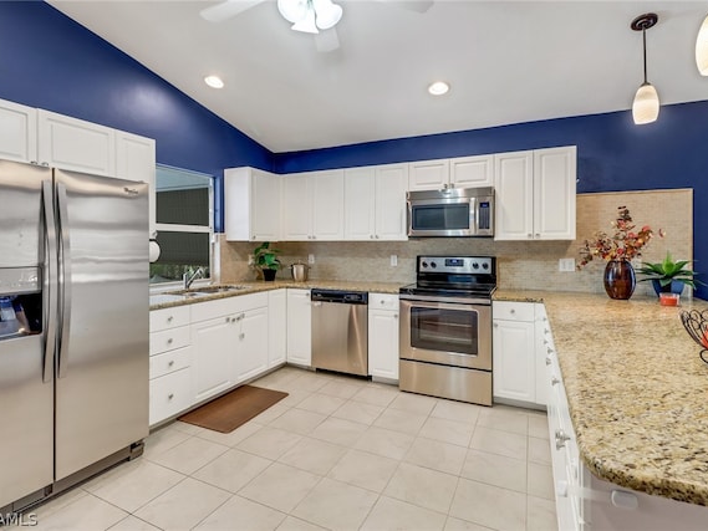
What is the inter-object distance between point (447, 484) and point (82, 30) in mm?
3908

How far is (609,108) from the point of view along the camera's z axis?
319 centimetres

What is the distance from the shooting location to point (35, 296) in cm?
187

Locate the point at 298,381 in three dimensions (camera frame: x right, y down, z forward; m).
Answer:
(-0.55, 1.13, 3.67)

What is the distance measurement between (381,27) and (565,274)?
8.38ft

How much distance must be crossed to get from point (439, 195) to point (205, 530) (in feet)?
9.56

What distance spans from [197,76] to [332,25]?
1714 mm

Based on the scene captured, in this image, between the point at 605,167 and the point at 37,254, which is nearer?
the point at 37,254

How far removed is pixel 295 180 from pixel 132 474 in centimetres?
309

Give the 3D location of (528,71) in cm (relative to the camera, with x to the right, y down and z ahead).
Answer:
(129, -145, 283)

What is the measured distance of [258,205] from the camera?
4.03 m

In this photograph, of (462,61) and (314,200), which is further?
(314,200)

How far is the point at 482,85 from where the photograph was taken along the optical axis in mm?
3034

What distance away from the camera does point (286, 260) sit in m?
4.68

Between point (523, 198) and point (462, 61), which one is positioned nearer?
point (462, 61)

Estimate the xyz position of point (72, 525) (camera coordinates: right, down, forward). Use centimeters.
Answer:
(-134, 124, 176)

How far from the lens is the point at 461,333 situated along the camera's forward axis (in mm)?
3174

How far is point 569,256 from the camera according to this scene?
134 inches

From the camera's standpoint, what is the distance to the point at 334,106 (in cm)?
354

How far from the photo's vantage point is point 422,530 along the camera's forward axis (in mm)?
1768

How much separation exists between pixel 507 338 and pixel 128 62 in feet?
12.5

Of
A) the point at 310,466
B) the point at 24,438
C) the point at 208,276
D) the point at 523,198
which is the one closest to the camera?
the point at 24,438

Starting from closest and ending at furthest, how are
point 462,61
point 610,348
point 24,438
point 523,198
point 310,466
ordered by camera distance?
point 610,348, point 24,438, point 310,466, point 462,61, point 523,198
